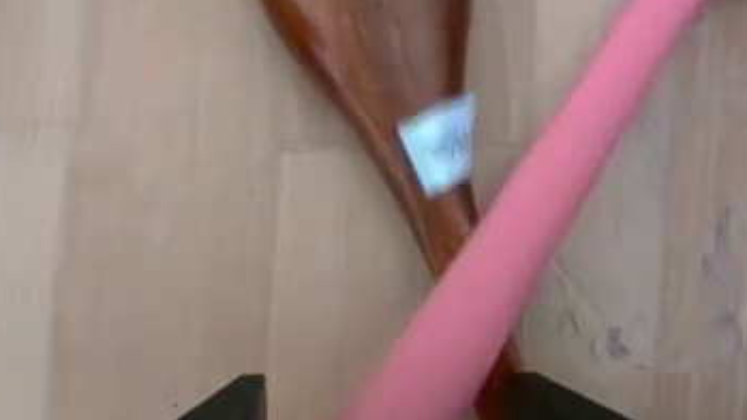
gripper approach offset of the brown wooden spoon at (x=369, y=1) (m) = 0.03
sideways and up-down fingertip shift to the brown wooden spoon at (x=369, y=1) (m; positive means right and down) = [+0.00, -0.06]
